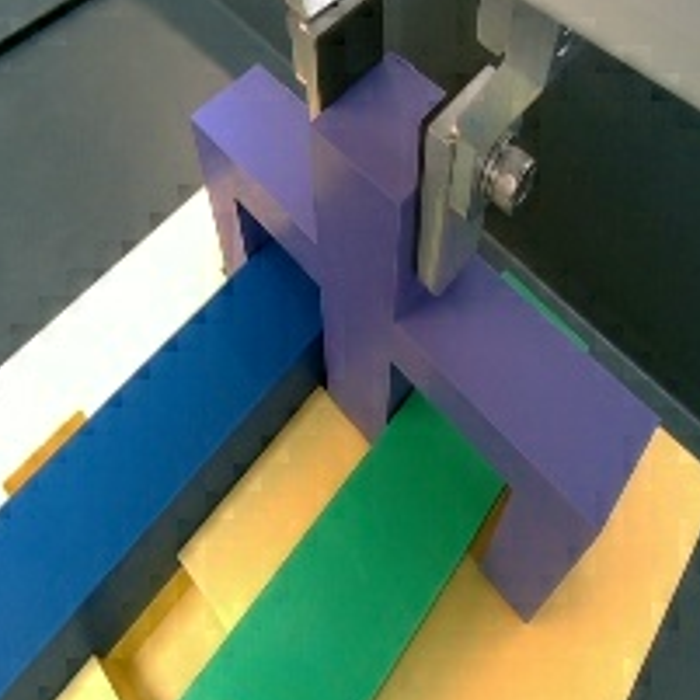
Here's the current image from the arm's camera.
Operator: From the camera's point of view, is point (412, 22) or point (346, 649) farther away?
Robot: Point (412, 22).
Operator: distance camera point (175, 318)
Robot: Around 228mm.
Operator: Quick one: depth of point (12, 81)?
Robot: Around 370mm.
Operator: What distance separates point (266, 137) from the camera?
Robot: Around 181mm.
